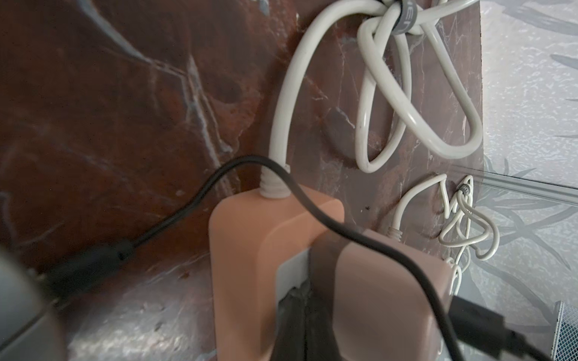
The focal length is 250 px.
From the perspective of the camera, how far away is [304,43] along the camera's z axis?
0.347ft

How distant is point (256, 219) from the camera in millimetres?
90

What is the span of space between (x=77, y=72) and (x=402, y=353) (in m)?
0.12

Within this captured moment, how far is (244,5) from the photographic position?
3.55 inches

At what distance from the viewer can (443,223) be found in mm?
422

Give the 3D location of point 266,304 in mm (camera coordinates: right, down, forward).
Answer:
(-7, 38, 88)

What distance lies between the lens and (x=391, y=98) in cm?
11.1

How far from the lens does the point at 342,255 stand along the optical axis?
0.09m

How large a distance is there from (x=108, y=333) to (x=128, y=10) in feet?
0.30

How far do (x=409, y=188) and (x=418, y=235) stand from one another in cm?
9.6

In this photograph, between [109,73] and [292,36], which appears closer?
[109,73]

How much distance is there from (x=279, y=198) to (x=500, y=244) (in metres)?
0.89

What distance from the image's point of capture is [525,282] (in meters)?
0.66

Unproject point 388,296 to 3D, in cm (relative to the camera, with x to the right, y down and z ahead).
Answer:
(3.1, 3.4, 8.0)

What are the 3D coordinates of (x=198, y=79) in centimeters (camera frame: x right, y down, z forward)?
(-3.0, -3.2, 8.6)

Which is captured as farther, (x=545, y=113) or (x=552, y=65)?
(x=545, y=113)

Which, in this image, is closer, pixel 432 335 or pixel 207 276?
pixel 432 335

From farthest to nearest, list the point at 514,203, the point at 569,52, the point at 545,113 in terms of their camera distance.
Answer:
the point at 514,203
the point at 545,113
the point at 569,52

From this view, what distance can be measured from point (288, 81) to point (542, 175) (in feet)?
2.94

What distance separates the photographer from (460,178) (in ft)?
1.49

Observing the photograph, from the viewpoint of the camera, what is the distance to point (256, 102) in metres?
0.10

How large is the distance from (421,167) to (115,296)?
0.28 meters

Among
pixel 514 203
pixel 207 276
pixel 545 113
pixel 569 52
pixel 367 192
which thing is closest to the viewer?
pixel 207 276
